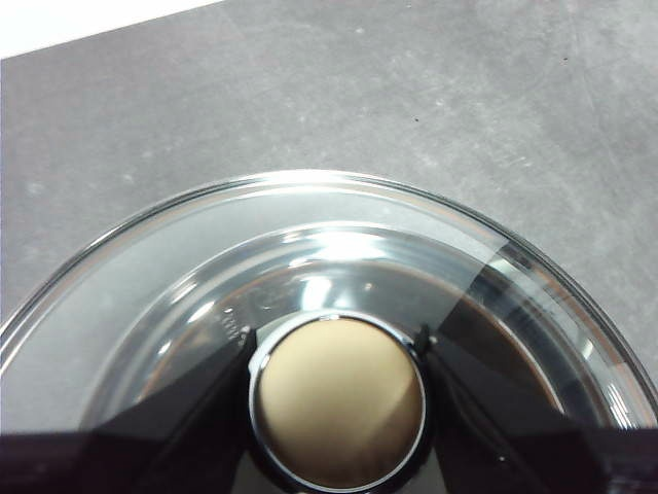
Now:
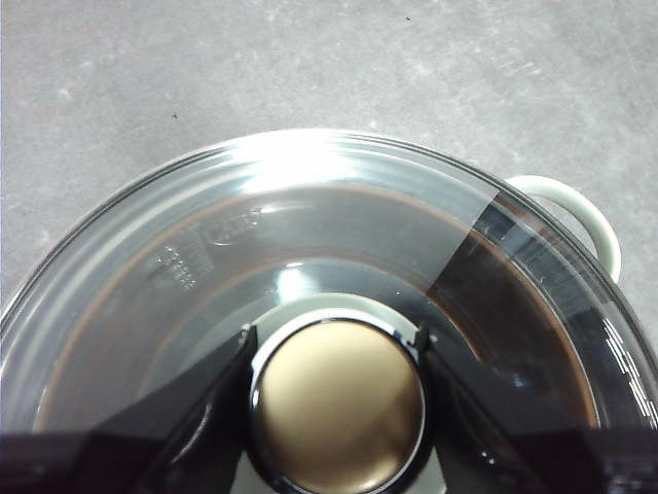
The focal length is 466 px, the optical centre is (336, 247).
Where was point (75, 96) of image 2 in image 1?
[137, 180]
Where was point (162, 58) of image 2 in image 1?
[211, 150]
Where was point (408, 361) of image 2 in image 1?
moved
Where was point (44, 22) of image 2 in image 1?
[113, 119]
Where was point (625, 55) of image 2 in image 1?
[606, 150]
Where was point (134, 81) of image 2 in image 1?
[187, 169]
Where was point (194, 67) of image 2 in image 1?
[237, 158]
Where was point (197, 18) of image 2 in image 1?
[241, 118]
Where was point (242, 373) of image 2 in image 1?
on the gripper
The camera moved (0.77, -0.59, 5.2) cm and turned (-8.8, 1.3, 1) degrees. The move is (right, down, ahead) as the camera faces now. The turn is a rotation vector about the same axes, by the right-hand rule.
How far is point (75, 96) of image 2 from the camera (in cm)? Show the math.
In image 1: (137, 180)
Lens distortion: small
Without the rotation = (137, 180) rotated by (8.8, -1.3, -1) degrees = (115, 107)
Disparity in x = 115 - 75 = 40 px
Pixels from centre = 115 - 336 = -221 px
Depth = (focal length × move right - pixels from centre × move ahead) / disparity = (466 × 0.77 - (-221) × 5.2) / 40 = (358.82 - (-1149.2)) / 40 = 1508.02 / 40 = 37.7 cm
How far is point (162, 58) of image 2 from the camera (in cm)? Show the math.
In image 1: (211, 150)
Lens distortion: small
Without the rotation = (211, 150) rotated by (8.8, -1.3, -1) degrees = (191, 74)
Disparity in x = 191 - 162 = 29 px
Pixels from centre = 191 - 336 = -145 px
Depth = (focal length × move right - pixels from centre × move ahead) / disparity = (466 × 0.77 - (-145) × 5.2) / 29 = (358.82 - (-754)) / 29 = 1112.82 / 29 = 38.4 cm
